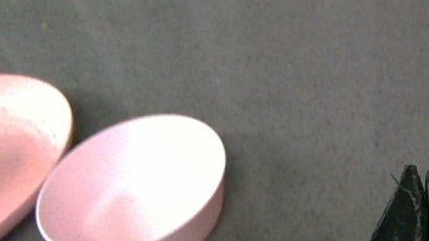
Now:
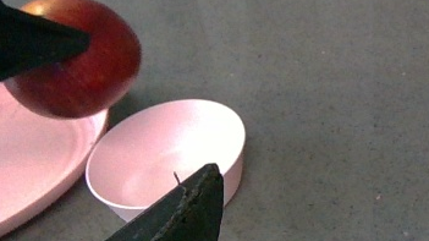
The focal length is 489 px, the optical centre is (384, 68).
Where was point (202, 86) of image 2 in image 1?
[183, 93]
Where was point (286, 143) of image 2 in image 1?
[275, 164]
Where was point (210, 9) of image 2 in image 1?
[198, 2]
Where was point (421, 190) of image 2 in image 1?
hidden
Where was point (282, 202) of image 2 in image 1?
[268, 238]
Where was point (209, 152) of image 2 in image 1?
[186, 175]
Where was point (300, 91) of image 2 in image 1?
[292, 100]
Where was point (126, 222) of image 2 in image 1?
out of view
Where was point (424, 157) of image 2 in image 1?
out of view
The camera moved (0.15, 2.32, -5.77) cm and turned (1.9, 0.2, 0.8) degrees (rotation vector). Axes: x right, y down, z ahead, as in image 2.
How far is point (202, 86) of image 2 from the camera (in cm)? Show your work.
Match in image 1: (183, 93)
Lens distortion: small
Without the rotation = (183, 93) rotated by (-1.9, -0.2, -0.8) degrees = (181, 112)
Disparity in y = 112 - 86 = 26 px
Pixels from centre = 112 - 68 = 44 px
Depth = (focal length * move down - pixels from centre * move ahead) / disparity = (489 * 2.32 - 44 * (-5.77)) / 26 = (1134.48 - (-253.88)) / 26 = 1388.36 / 26 = 53.4 cm
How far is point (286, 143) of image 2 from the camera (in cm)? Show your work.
Match in image 1: (275, 164)
Lens distortion: small
Without the rotation = (275, 164) rotated by (-1.9, -0.2, -0.8) degrees = (274, 183)
Disparity in y = 183 - 143 = 40 px
Pixels from centre = 183 - 68 = 115 px
Depth = (focal length * move down - pixels from centre * move ahead) / disparity = (489 * 2.32 - 115 * (-5.77)) / 40 = (1134.48 - (-663.55)) / 40 = 1798.03 / 40 = 45.0 cm
